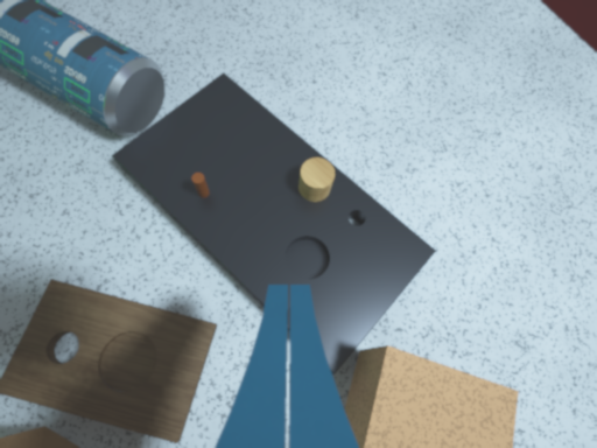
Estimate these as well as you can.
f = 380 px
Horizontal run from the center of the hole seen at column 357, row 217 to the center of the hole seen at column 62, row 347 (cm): 18.4
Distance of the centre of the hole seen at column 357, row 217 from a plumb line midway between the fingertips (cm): 8.3
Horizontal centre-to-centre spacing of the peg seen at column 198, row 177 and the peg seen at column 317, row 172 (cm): 7.0
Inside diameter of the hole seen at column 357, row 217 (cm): 1.1
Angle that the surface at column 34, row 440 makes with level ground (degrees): 90
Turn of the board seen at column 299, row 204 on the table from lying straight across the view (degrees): 43
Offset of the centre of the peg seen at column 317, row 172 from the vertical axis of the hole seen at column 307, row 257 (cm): 4.7
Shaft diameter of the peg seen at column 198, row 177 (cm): 0.7
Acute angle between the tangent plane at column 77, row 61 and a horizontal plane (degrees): 20
